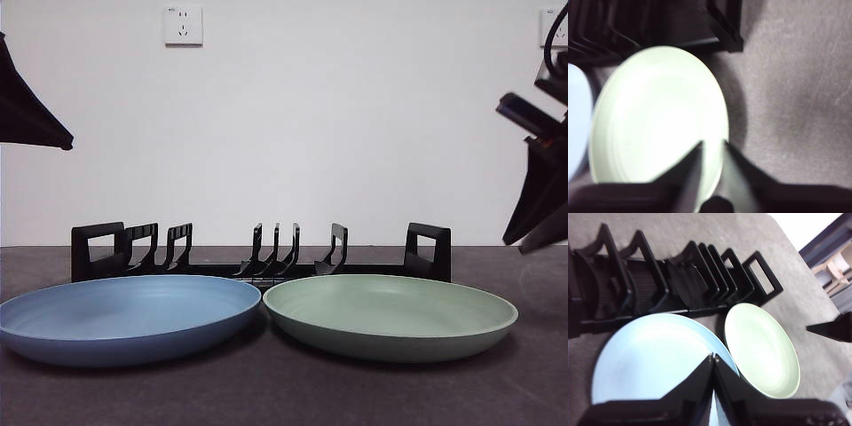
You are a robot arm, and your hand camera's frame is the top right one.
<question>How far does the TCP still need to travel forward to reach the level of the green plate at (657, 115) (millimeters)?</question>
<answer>116mm</answer>
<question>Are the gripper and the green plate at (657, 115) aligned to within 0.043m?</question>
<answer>No</answer>
